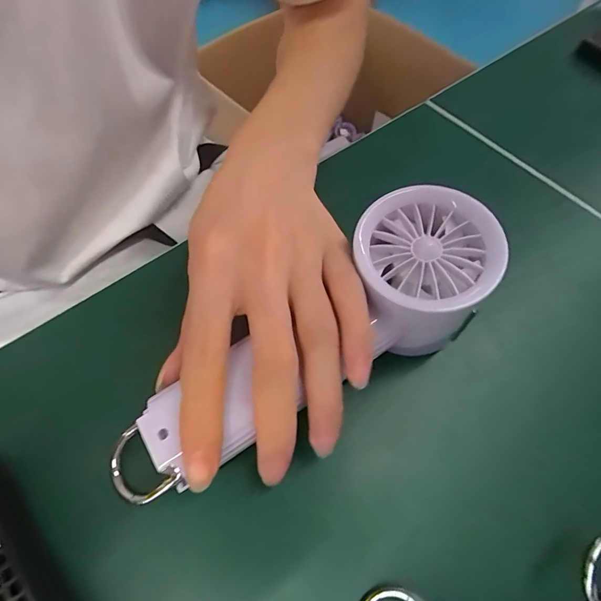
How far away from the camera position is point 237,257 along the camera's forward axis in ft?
0.529

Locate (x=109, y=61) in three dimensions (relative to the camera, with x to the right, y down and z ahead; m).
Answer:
(-0.102, -0.128, 0.209)

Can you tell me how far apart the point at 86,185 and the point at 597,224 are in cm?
34.1

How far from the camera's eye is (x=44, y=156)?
0.215 metres

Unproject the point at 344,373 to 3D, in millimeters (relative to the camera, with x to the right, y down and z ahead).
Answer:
(18, 29, 156)

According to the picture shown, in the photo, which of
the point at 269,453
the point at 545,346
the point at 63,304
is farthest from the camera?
the point at 545,346

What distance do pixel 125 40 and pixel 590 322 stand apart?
0.438 meters

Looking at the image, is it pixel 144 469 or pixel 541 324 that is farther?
pixel 541 324

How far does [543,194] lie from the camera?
11.69 inches

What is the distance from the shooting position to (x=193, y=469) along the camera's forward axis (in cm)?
14.6

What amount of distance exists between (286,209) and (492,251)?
0.093m

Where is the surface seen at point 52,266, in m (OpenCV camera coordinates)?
(-0.170, -0.023, 0.269)

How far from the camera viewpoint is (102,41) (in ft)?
0.660

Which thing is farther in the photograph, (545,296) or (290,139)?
(545,296)

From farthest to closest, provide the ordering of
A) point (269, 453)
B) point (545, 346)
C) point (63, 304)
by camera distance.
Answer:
point (545, 346) → point (63, 304) → point (269, 453)

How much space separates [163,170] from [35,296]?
5.49 inches

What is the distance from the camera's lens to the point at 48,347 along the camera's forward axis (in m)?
0.211

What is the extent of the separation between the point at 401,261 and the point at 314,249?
1.54 inches

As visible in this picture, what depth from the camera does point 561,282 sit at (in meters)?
0.369

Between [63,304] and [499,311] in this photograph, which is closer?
[63,304]

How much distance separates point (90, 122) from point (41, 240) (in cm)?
8.2

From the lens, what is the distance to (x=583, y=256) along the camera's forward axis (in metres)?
0.322

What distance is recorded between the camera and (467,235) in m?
0.177
